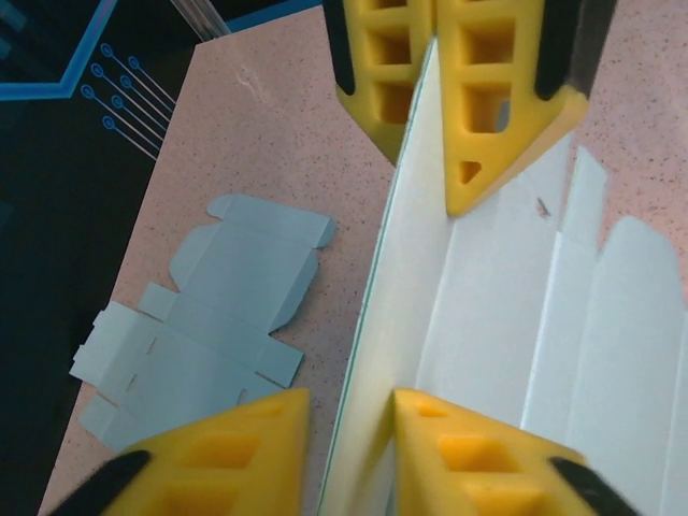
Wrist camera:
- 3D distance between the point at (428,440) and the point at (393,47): 8.4 cm
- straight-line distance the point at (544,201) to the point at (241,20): 72.0 cm
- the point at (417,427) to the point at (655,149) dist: 40.2 cm
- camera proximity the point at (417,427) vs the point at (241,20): the point at (417,427)
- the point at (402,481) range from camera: 7.2 cm
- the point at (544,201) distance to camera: 16.9 cm
